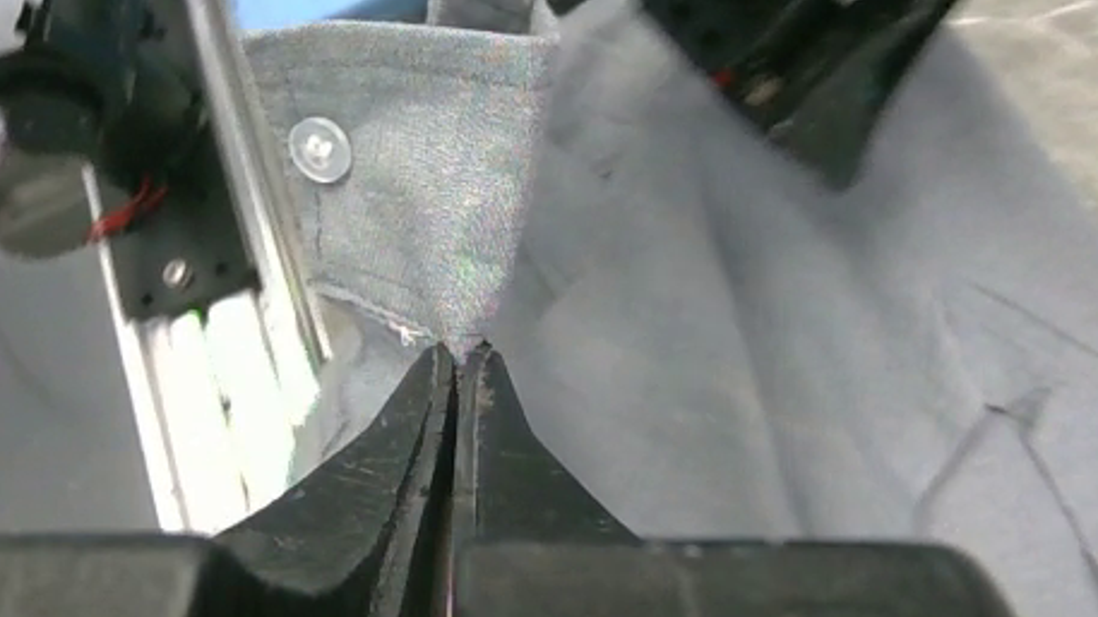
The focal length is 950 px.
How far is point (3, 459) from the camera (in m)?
0.461
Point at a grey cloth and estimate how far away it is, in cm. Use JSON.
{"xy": [921, 354], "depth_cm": 38.8}
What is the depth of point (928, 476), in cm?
37.5
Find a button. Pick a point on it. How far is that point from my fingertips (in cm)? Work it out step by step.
Where the fingertips would meet: at (461, 372), depth ~ 14.9 cm
Button: at (318, 145), depth ~ 15.5 cm
Ahead = object depth - fingertip depth = 15.5 - 14.9 = 0.6 cm
Right of the fingertips ~ -2.4 cm
Down from the fingertips ~ -3.6 cm
Total distance = sqrt(ahead**2 + right**2 + down**2) = sqrt(0.6**2 + (-2.4)**2 + (-3.6)**2) = 4.4 cm
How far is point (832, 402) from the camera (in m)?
0.392
